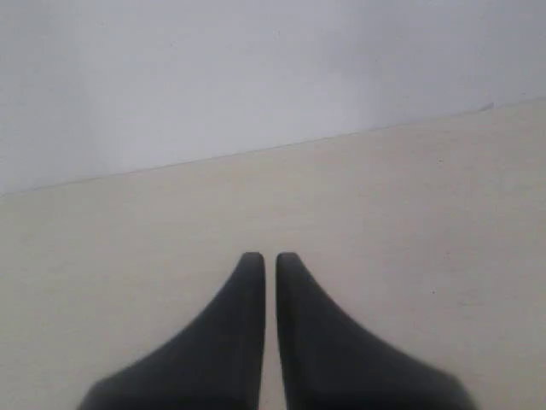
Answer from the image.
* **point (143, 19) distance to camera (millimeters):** 546
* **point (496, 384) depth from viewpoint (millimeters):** 284
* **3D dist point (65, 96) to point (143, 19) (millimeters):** 154
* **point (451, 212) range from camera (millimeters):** 459
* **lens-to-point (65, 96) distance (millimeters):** 583
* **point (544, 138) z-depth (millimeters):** 575
